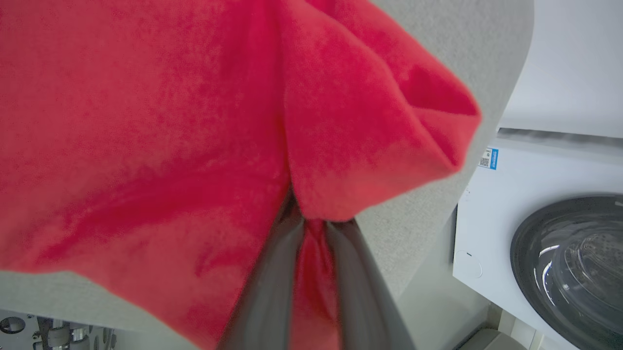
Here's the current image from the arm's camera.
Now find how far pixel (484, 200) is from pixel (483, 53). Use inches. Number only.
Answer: 30.1
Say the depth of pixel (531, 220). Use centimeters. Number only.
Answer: 66.7
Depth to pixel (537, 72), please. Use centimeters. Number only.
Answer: 55.4
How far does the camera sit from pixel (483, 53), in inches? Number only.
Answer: 8.1
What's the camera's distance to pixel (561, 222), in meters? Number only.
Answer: 0.605
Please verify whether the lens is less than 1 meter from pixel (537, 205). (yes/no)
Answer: yes
